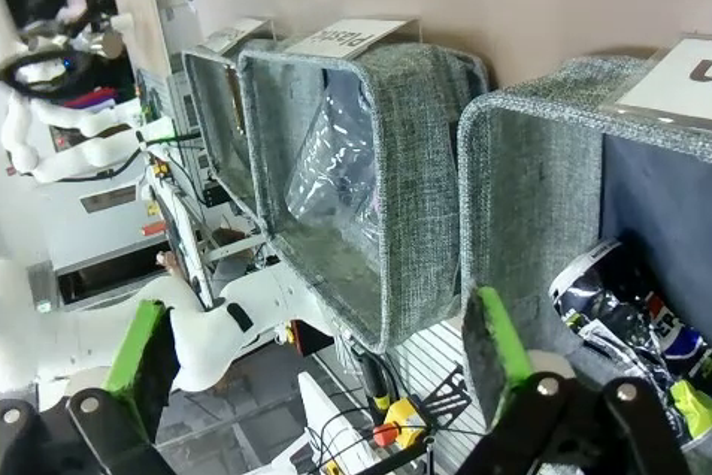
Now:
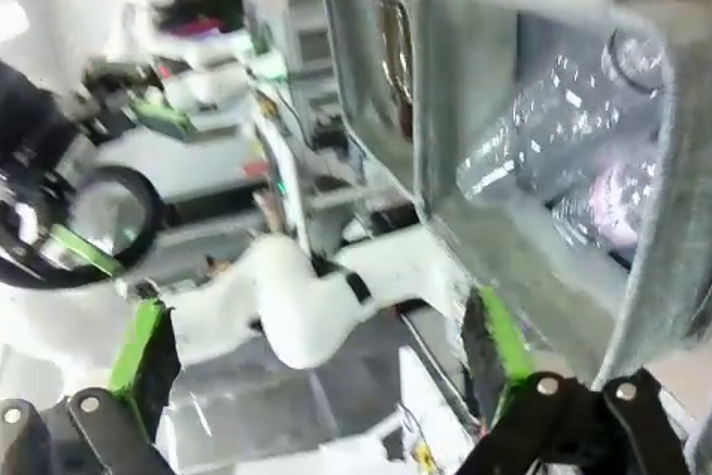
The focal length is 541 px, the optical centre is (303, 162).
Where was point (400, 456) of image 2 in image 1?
[314, 474]
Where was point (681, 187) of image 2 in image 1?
[405, 176]
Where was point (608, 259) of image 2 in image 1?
hidden
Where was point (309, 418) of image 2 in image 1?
[241, 472]
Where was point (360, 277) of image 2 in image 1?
[239, 305]
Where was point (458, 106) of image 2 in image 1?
[288, 146]
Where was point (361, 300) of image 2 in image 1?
[245, 329]
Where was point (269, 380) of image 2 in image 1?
[196, 439]
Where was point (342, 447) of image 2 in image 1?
out of view
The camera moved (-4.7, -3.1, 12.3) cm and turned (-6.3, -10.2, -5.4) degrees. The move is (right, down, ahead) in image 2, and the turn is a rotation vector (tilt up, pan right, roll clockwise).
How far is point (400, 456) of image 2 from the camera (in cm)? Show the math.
In image 1: (314, 474)
Lens distortion: too large to triangulate
Estimated depth: about 113.6 cm
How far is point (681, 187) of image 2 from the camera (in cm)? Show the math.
In image 1: (405, 176)
Lens distortion: too large to triangulate
Estimated depth: about 20.7 cm
